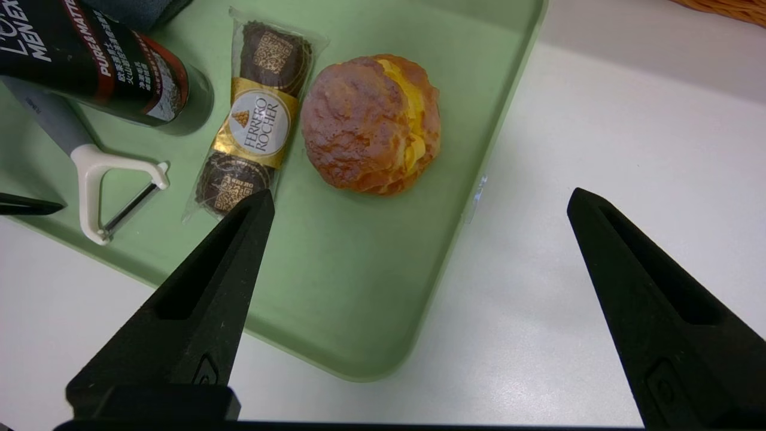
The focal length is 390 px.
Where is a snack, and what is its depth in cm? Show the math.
Position in the image: (371, 121)
Edge pixels: (302, 124), (440, 124)
Size in pixels = 440 − 302 = 138 px
Actual size ≈ 7.1 cm
Depth = focal length × actual size ÷ size in pixels = 390 × 7.1 ÷ 138 = 20.1 cm
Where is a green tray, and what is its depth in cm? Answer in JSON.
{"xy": [357, 250], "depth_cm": 23.8}
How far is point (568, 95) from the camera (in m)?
0.23
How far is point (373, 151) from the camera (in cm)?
18.4
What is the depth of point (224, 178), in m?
0.22
